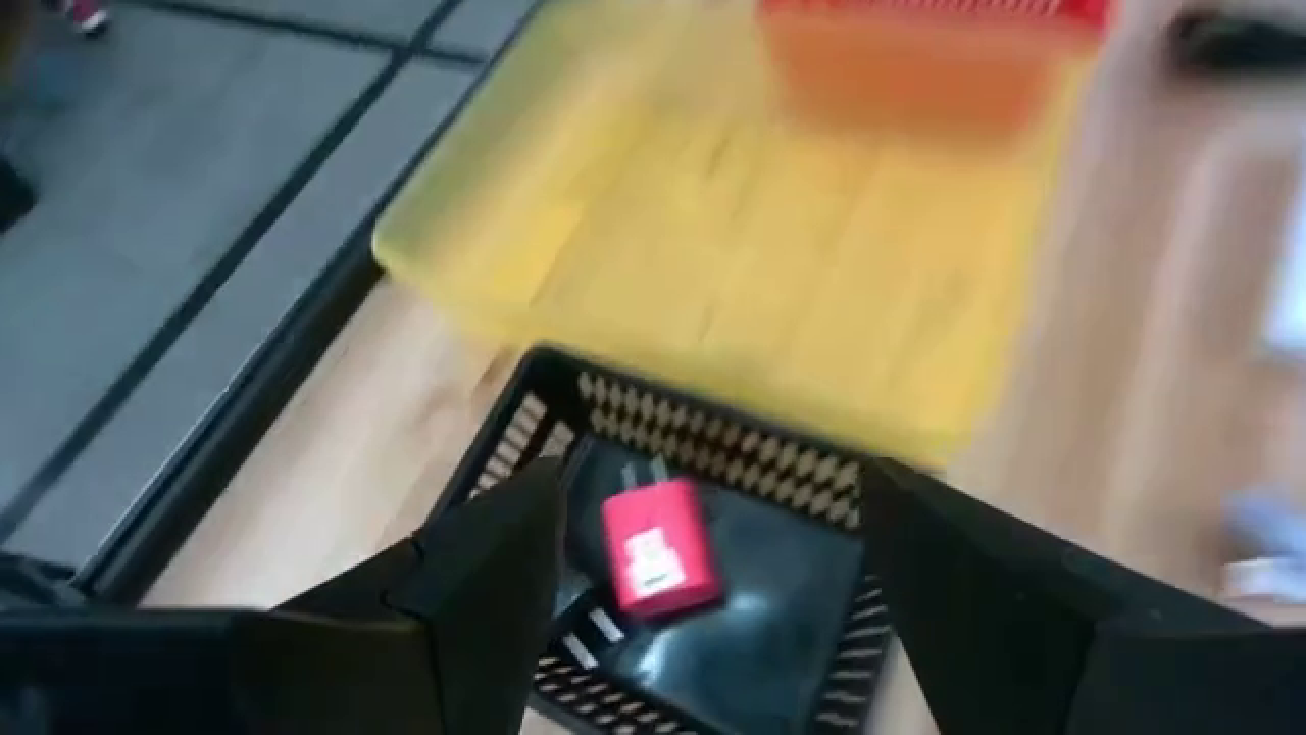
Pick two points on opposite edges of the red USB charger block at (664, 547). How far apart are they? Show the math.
Actual size ≈ 3.5 cm
Edges: (610, 561), (707, 537)
Size in the image = √((707 - 610)² + (561 - 537)²) = 100 px
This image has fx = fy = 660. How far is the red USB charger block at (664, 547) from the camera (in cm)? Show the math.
Depth = focal length · actual size / size in the image = 660 · 3.5 / 100 = 23.1 cm
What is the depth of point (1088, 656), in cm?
5.8
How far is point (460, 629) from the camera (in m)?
0.064
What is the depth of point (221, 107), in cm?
205.0
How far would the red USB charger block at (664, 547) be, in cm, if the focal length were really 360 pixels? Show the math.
Depth = focal length · actual size / size in the image = 360 · 3.5 / 100 = 12.6 cm
